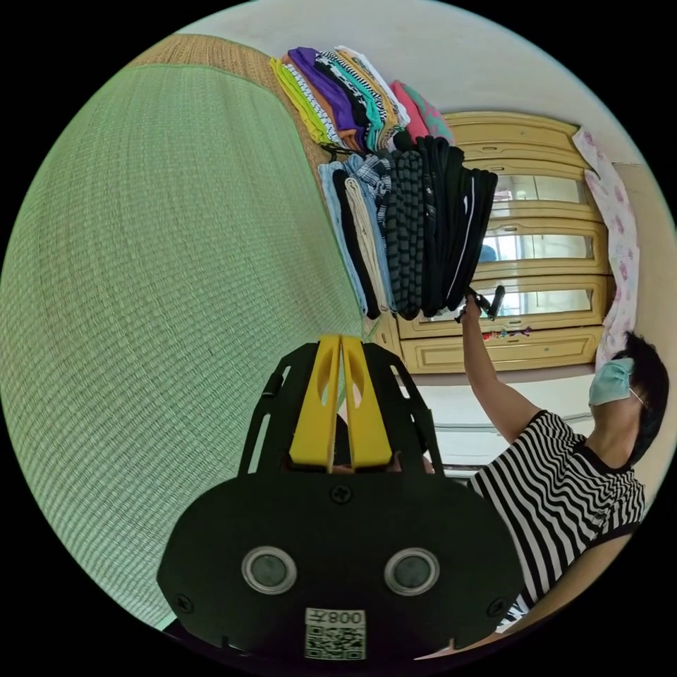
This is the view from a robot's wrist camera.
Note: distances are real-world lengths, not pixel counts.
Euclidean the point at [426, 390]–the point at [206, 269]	2.059 metres.
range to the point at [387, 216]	0.417 metres.
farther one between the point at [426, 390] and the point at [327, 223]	The point at [426, 390].
